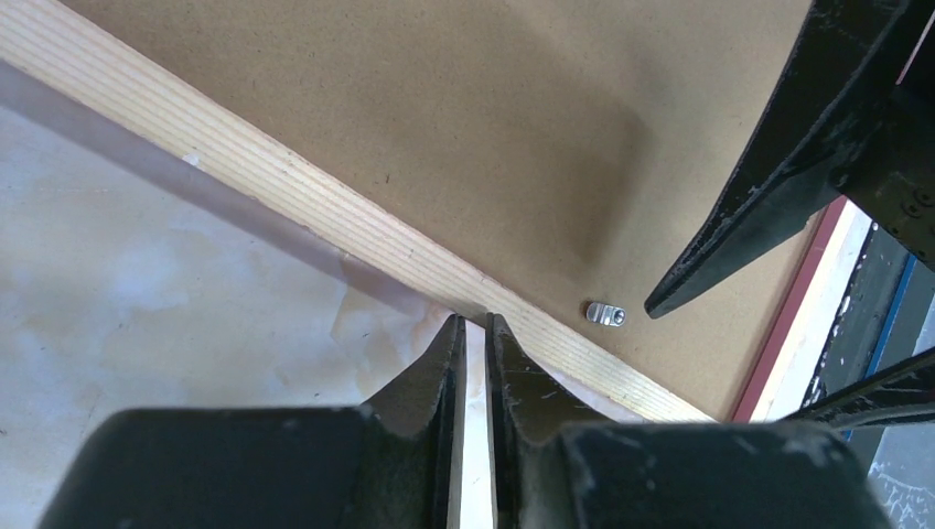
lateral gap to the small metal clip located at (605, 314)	Right: 0.052 m
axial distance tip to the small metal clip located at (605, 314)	0.025 m
